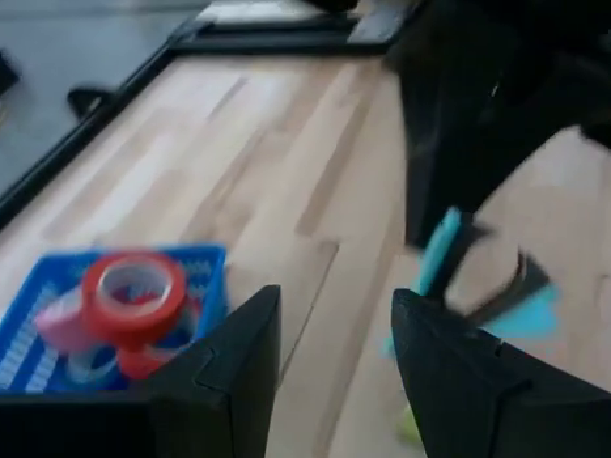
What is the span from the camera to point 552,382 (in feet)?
0.20

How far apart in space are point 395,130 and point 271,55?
251 millimetres

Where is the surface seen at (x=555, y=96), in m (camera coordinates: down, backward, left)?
(-0.043, -0.136, -0.080)

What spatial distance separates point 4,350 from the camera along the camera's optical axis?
27.5 cm

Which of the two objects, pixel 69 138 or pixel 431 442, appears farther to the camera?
pixel 69 138

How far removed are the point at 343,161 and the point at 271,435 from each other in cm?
24.9

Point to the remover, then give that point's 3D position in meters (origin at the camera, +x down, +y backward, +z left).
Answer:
(452, 259), at (0.010, -0.136, -0.047)

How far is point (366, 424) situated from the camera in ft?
0.80

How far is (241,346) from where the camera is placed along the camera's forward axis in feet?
0.24

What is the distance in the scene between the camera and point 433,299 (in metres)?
0.14

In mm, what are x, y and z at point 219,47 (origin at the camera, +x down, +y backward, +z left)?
(-261, -606, 124)

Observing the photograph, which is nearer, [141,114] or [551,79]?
[551,79]

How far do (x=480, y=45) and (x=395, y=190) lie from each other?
0.24 metres

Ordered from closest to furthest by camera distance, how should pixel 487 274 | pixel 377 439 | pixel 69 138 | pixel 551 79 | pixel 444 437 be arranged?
pixel 444 437 → pixel 551 79 → pixel 377 439 → pixel 487 274 → pixel 69 138

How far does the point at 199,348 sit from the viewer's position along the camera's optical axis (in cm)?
7.2

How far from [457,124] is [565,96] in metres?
0.04

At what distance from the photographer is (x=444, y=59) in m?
0.14

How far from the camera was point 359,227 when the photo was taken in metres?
0.35
